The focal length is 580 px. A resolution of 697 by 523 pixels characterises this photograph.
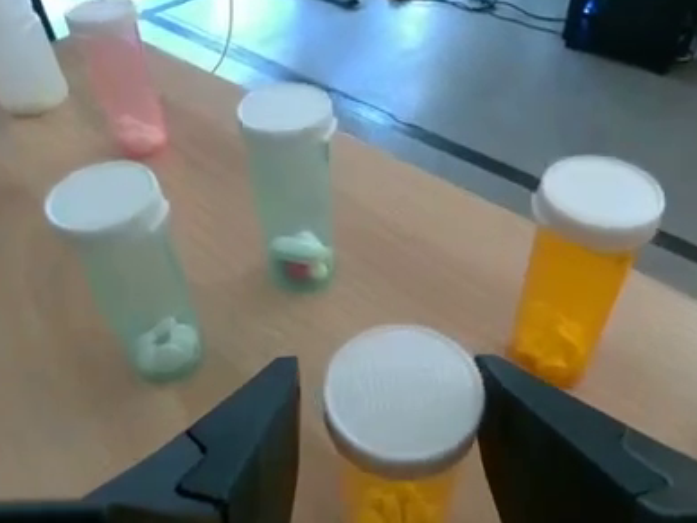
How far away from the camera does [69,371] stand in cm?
17.6

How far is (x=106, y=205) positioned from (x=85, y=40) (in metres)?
0.12

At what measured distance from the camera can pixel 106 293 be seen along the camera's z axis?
144 millimetres

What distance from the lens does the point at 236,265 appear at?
0.698 ft

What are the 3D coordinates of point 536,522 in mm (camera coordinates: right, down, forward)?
(26, 36, 79)

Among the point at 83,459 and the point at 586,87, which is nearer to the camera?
the point at 83,459

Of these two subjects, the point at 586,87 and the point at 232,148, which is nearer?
the point at 232,148

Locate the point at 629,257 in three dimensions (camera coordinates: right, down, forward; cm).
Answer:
(6.2, -0.1, 12.9)

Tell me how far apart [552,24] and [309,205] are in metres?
2.94

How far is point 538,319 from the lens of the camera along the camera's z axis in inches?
6.02

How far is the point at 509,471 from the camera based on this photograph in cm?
8.8

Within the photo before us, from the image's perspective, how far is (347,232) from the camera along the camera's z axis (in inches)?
8.79

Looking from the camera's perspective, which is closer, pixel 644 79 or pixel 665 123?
pixel 665 123

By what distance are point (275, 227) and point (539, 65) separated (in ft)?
8.31

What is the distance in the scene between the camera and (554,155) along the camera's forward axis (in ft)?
6.45

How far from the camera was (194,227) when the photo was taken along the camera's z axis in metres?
0.23

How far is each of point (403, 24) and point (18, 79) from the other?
273.9cm

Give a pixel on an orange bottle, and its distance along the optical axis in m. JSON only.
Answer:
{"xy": [397, 446], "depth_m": 0.085}
